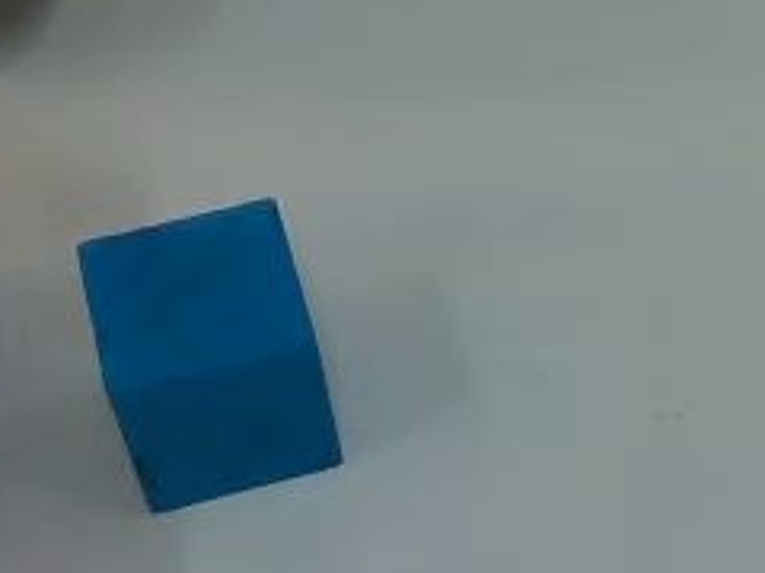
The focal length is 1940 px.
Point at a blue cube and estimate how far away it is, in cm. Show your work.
Position in the image: (211, 351)
Endpoints: (173, 221), (244, 492)
Apparent size = sqrt((244 - 173)^2 + (492 - 221)^2) = 280 px
Real size ≈ 6.8 cm
Depth = focal length * real size / apparent size = 1940 * 6.8 / 280 = 47.1 cm
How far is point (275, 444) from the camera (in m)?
0.47
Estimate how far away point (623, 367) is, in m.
0.50
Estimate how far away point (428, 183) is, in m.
0.54
